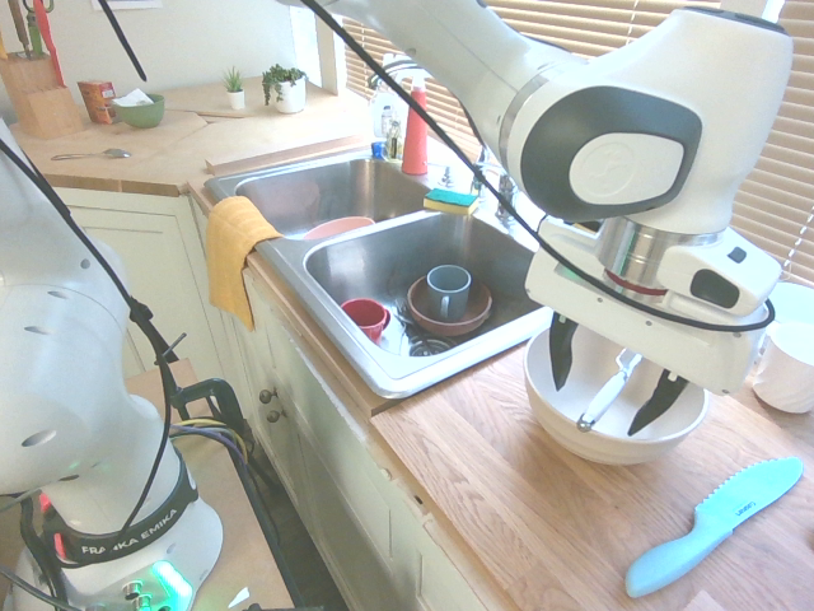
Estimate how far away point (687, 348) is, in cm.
39.9
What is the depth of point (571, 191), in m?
0.309
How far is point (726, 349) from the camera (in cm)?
37.6
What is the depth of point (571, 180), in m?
0.305
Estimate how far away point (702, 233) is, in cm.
35.0
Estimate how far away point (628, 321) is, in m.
0.428
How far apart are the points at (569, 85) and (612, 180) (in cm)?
6.2
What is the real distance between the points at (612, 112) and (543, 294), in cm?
22.2
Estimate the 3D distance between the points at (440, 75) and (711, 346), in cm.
29.3
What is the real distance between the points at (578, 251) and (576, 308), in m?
0.056
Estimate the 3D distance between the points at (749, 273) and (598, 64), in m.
0.179
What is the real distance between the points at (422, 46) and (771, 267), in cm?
29.6
